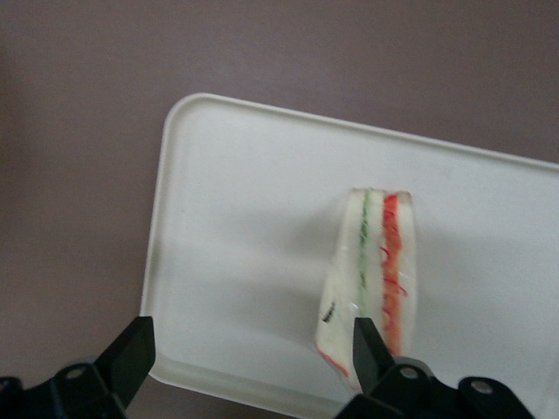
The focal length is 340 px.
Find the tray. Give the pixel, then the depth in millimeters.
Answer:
(244, 209), 292 millimeters

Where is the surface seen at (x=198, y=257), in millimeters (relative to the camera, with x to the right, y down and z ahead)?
(-75, 39, 305)

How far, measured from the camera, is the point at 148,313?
1.050 feet

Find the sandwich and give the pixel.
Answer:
(376, 271)

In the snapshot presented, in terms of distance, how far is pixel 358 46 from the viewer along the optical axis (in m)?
0.262

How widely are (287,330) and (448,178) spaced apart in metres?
0.189

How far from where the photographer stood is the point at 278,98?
275mm

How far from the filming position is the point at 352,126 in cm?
26.8

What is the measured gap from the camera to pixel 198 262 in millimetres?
306

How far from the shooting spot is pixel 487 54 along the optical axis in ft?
0.832

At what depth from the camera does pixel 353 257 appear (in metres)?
0.239

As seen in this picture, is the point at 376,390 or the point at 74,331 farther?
the point at 74,331

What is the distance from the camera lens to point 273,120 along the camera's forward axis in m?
0.277

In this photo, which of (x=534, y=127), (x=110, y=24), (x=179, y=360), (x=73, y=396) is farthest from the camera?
(x=179, y=360)

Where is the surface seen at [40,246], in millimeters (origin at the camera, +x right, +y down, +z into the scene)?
(-231, 31, 322)

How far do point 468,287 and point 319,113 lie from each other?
0.192 meters

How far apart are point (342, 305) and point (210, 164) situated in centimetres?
15.8

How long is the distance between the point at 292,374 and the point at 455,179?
0.736ft
